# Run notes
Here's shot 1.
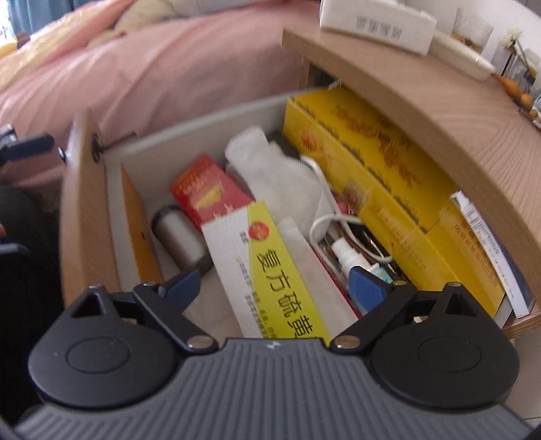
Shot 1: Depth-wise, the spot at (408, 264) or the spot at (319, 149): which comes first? spot at (408, 264)
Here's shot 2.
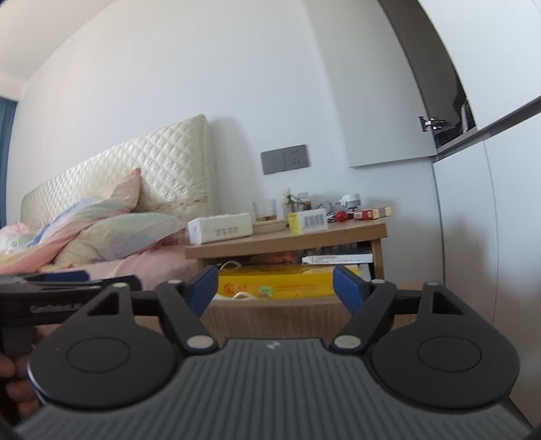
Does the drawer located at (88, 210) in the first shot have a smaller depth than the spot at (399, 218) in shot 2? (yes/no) Yes.
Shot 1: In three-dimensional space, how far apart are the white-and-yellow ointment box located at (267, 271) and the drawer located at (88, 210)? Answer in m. 0.134
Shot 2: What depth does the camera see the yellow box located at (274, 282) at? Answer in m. 0.431
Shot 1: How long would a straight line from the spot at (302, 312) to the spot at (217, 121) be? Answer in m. 0.203
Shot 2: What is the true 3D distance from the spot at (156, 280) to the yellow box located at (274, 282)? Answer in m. 0.272
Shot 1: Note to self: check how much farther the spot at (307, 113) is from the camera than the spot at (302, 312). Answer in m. 0.098
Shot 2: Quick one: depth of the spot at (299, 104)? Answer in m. 0.917
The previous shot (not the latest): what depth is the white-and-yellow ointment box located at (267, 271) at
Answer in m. 0.173
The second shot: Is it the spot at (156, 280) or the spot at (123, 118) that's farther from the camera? spot at (123, 118)
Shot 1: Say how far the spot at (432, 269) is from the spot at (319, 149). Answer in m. 0.161
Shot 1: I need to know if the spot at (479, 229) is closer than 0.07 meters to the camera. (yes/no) No.
